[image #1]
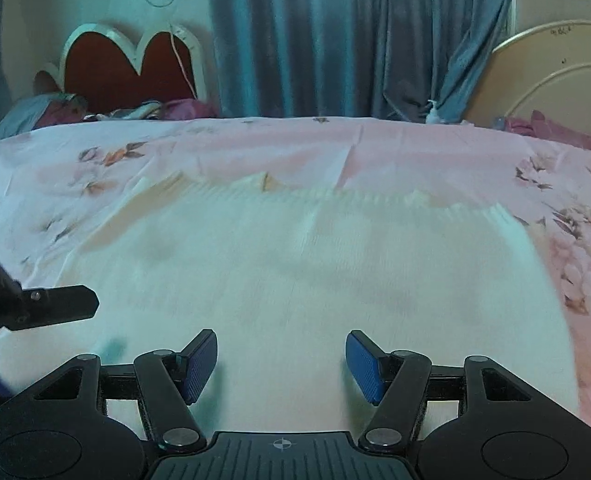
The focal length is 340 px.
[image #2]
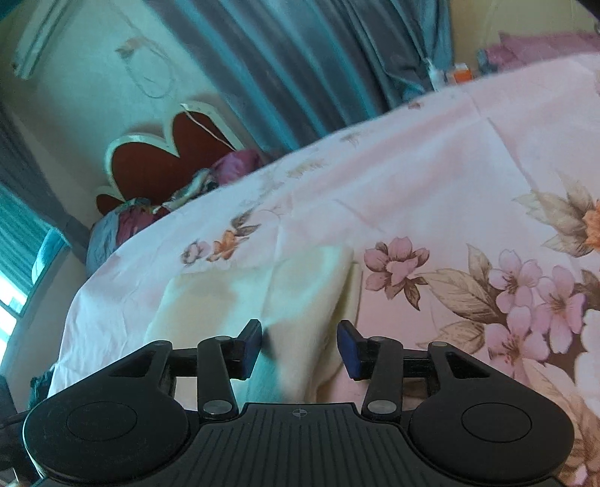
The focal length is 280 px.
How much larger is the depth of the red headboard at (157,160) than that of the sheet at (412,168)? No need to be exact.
~1.30 meters
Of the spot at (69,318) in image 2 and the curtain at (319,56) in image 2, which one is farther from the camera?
the curtain at (319,56) in image 2
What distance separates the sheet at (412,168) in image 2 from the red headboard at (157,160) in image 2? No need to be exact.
~1.70 meters
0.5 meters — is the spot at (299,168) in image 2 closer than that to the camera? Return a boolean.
true
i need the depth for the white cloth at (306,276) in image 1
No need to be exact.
~0.23 meters
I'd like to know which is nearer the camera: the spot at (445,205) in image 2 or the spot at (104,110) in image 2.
the spot at (445,205) in image 2
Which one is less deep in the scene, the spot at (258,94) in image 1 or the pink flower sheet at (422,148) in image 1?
the pink flower sheet at (422,148) in image 1
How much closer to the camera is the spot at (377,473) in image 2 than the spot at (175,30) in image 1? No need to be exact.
1.37 meters
